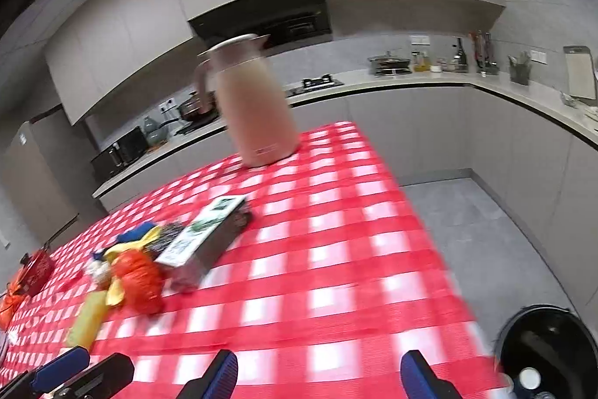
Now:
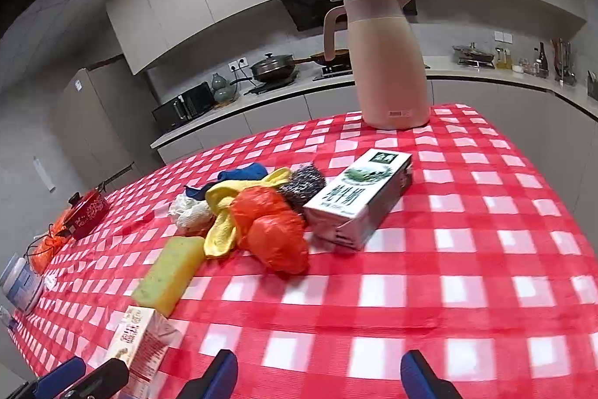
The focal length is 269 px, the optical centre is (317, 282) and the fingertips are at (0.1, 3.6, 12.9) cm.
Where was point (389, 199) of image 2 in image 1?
[225, 240]
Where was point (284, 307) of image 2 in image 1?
[147, 338]
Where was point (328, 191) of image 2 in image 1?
[174, 245]
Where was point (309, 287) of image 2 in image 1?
[163, 322]
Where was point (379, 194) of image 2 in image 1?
[207, 241]
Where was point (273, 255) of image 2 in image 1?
[132, 302]
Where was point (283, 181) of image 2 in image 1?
[154, 238]
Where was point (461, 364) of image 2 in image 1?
[245, 371]
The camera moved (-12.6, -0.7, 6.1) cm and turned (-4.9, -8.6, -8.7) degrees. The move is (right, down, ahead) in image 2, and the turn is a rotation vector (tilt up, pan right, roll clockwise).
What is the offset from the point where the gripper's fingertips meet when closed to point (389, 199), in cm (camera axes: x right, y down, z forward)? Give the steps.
In image 1: (225, 240)
Lens distortion: too large to triangulate
Depth by eye ~ 24.8 cm
Right of the camera ~ 7.1 cm
Down from the camera ~ -8.1 cm
Offset = (right, down, depth) - fingertips = (7.1, -8.1, 24.8) - (0.1, 3.6, 12.9) = (7.0, -11.7, 11.9) cm
Between the fingers? no
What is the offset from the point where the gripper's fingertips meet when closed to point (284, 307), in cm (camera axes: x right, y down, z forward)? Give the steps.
In image 1: (147, 338)
Lens distortion: too large to triangulate
Depth by eye ~ 21.6 cm
Right of the camera = (x - centre x) * depth / focal length = (284 - 317) * 21.6 / 269 = -2.6 cm
Down from the camera = (y - centre y) * depth / focal length = (307 - 282) * 21.6 / 269 = 2.0 cm
Offset = (right, down, depth) - fingertips = (-2.6, 2.0, 21.6) - (0.1, 3.6, 12.9) = (-2.7, -1.6, 8.7) cm
Between the fingers? no
